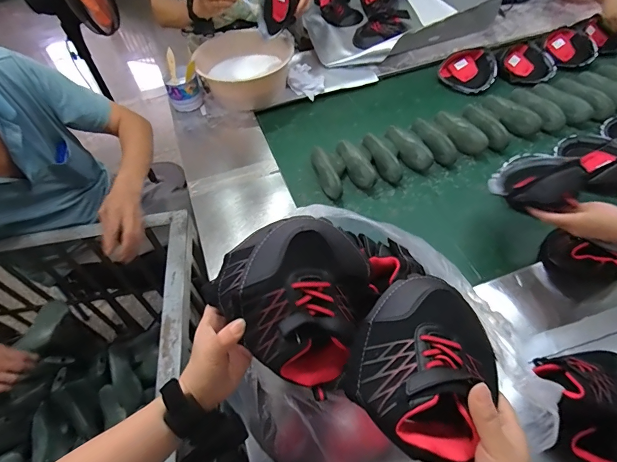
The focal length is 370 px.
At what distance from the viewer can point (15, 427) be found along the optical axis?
37.43 inches

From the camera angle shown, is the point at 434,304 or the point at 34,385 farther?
the point at 34,385

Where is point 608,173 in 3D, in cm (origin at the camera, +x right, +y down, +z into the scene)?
(72.8, -13.9, 91.9)

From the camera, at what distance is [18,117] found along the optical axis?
2.419 ft

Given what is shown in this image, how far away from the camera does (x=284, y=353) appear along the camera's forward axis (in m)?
0.37

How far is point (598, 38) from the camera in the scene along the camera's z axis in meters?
1.32

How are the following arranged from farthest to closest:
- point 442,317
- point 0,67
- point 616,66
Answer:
point 616,66 → point 0,67 → point 442,317

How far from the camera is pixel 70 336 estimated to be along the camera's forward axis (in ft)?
3.68

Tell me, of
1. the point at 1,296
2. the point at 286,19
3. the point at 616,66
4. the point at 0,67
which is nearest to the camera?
the point at 0,67

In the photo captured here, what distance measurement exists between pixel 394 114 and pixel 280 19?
0.45m

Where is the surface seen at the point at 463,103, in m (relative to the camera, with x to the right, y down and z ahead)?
(0.490, -0.403, 1.193)

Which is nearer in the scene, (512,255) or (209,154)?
(512,255)

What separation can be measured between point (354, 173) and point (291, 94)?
440 mm

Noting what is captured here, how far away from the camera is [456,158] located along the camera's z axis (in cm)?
100.2

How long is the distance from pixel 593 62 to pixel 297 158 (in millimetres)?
1054

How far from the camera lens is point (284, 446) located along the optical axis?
1.469 feet

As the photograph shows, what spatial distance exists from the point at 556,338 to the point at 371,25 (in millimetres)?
1187

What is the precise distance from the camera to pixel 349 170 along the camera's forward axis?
0.99 m

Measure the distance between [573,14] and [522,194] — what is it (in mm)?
1227

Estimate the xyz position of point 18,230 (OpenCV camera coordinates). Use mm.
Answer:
(-658, -1, 844)

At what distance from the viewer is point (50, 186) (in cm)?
88.0

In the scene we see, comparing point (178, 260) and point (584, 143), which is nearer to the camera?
point (178, 260)

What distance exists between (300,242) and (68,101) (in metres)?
0.72
